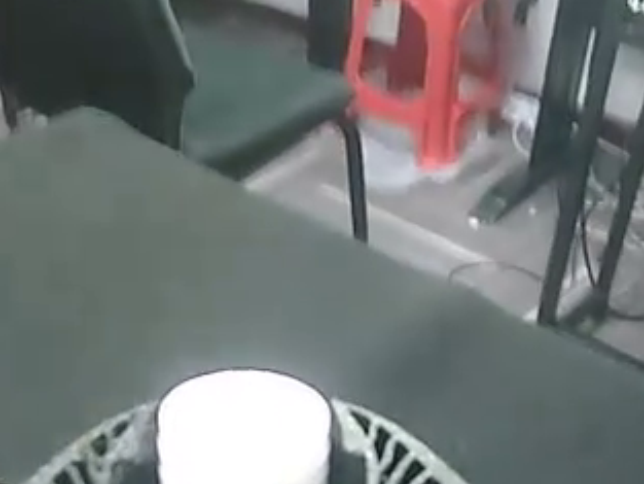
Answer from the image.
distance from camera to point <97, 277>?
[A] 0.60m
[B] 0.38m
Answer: [A]
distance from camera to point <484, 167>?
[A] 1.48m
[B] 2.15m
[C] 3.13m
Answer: [B]
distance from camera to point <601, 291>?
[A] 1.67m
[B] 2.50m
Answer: [A]
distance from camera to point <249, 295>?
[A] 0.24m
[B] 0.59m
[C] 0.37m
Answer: [B]
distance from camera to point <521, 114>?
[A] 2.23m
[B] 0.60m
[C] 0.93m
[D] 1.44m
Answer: [A]
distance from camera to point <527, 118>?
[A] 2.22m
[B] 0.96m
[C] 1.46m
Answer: [A]
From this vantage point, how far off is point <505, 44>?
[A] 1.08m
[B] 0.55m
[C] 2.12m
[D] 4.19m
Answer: [C]
